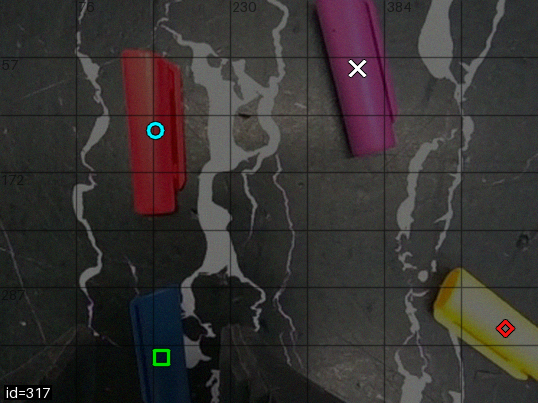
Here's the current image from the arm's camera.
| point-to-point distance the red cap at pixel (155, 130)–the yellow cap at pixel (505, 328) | 10 centimeters |
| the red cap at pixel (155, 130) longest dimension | 4 centimeters |
